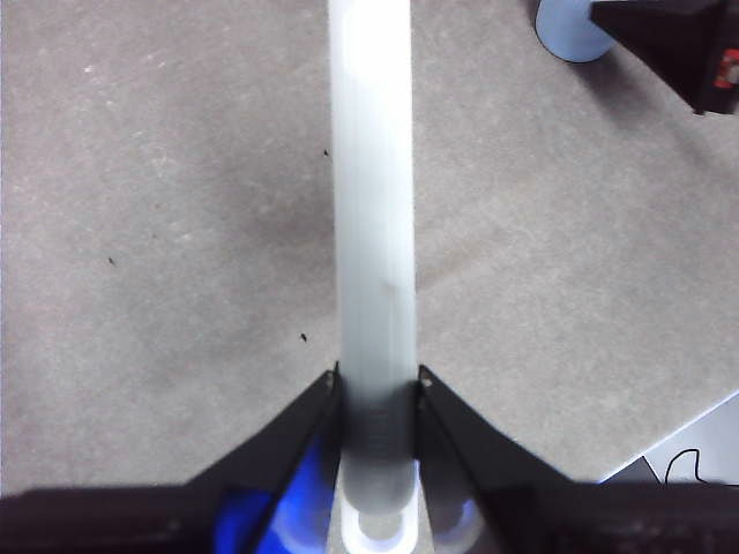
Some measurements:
Q: Say the depth of the brush seen at (372, 231).
A: Roughly 0.111 m
Q: How far is the spot at pixel (14, 356) to the brush seen at (372, 231)?
A: Roughly 0.283 m
Q: Which is closer to where the photo was taken from, the spot at pixel (409, 405) or the spot at pixel (14, 356)?
A: The spot at pixel (409, 405)
